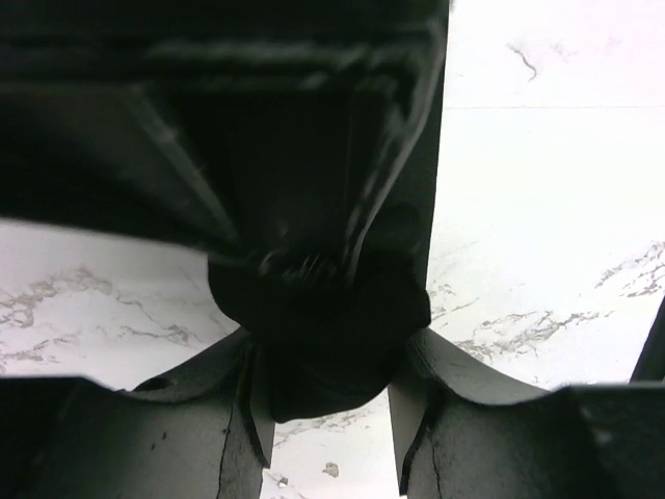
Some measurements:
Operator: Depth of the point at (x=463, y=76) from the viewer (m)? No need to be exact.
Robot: The point at (x=463, y=76) sits about 0.13 m away.
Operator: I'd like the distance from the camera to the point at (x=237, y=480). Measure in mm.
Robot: The camera is 72 mm from the point at (x=237, y=480).
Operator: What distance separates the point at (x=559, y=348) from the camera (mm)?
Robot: Estimated at 177 mm.
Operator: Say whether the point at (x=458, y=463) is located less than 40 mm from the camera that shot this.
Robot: no
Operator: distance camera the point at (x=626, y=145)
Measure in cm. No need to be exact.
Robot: Somewhere near 14 cm.
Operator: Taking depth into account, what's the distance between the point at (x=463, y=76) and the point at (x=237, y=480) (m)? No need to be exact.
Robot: ~0.12 m
